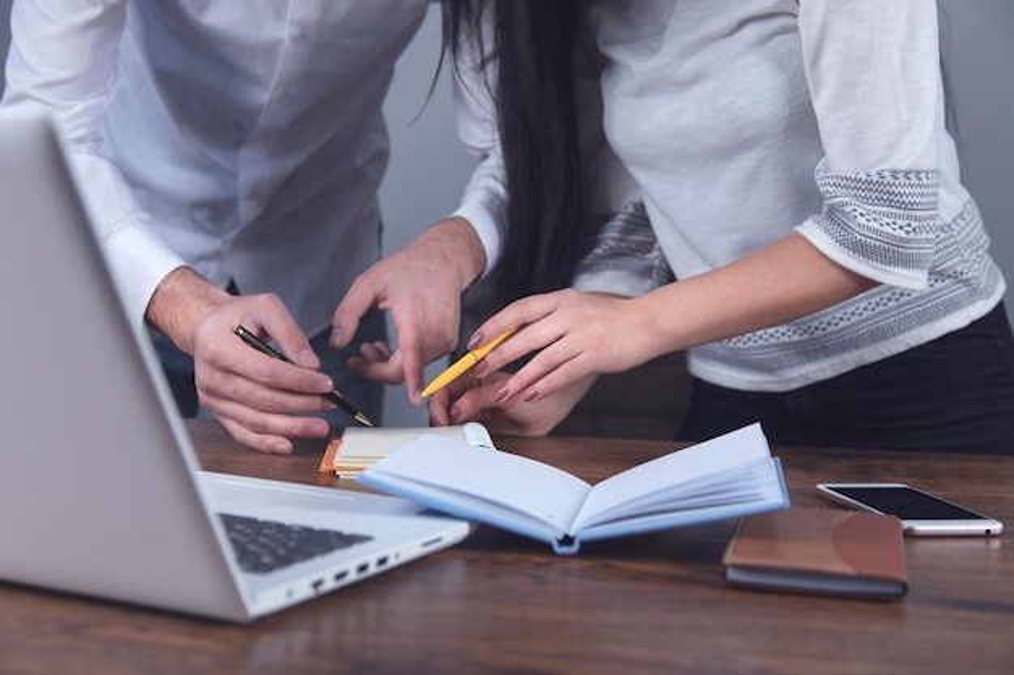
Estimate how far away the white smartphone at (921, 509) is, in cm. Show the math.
Edges: (817, 485), (1002, 529)
Physical size across the view: about 14.7 cm
Size in the image = sqrt((1002 - 817)^2 + (529 - 485)^2) = 190 px
Focal length: about 1190 px
Distance = focal length * physical size / size in the image = 1190 * 14.7 / 190 = 92.1 cm
